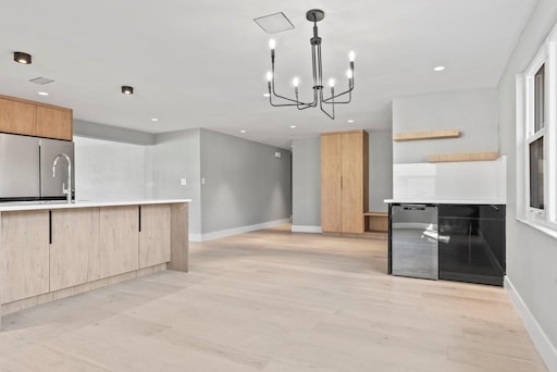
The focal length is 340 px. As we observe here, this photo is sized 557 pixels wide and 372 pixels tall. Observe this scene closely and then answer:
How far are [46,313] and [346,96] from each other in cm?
409

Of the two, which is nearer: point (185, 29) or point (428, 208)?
point (185, 29)

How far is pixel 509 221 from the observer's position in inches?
126

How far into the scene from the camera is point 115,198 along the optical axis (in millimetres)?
8046

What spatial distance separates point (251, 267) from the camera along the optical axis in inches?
177

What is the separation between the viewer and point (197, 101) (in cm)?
506

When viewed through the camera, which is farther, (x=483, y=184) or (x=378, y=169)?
(x=378, y=169)

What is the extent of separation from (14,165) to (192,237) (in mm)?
3176

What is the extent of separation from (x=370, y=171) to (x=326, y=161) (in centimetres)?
112

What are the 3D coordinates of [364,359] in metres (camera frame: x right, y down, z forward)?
(0.52, 1.04, 1.99)

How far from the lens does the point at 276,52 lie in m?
3.20

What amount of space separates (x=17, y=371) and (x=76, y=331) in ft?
1.76

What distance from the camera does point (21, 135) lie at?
4.93 meters

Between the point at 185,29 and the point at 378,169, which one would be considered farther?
the point at 378,169

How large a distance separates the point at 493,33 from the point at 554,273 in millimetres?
2004

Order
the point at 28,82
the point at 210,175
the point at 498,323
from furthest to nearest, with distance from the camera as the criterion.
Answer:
the point at 210,175, the point at 28,82, the point at 498,323

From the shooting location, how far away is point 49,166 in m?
5.22

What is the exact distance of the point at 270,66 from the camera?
3.58 m

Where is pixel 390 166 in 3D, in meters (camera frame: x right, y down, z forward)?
(2.53, -0.43, 7.43)

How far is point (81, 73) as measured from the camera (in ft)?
12.7

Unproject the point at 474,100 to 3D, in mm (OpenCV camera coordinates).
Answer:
(2570, -1115, 4237)

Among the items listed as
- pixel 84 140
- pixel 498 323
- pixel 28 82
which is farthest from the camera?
pixel 84 140

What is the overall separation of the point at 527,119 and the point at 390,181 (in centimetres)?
478
